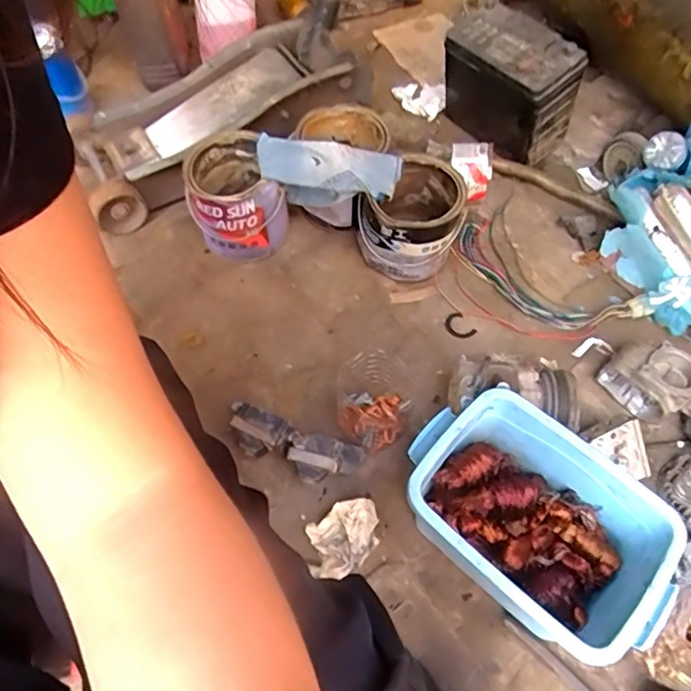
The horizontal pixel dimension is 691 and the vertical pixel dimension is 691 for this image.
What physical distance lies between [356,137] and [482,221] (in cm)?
28.2

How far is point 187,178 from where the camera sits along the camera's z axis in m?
0.87

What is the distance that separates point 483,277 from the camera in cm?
97.7

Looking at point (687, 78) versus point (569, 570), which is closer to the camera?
point (569, 570)

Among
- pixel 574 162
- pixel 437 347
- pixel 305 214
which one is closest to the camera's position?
pixel 437 347

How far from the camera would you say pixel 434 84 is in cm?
120.1

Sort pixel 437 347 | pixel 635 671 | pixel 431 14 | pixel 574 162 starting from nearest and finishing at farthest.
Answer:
pixel 635 671, pixel 437 347, pixel 574 162, pixel 431 14

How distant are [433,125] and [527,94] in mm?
289

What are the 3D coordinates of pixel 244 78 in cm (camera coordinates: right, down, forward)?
(-19.3, -51.0, 103.9)

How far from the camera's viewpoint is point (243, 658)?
0.685 feet

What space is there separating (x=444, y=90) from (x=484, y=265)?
46.0 cm

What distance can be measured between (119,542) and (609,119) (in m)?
1.27

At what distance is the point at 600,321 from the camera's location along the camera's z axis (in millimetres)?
909

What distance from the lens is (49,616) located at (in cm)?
34.7

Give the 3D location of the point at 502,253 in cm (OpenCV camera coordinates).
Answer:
(29.4, -17.2, 101.7)

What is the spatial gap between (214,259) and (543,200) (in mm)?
648

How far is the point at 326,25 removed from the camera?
39.97 inches

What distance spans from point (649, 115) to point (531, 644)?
1047 mm

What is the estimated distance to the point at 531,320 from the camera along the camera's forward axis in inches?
37.22

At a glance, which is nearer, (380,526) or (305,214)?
(380,526)

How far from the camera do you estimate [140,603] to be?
8.35 inches

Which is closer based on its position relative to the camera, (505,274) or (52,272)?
(52,272)

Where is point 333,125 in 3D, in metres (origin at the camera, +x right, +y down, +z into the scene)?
(-0.021, -0.399, 0.986)
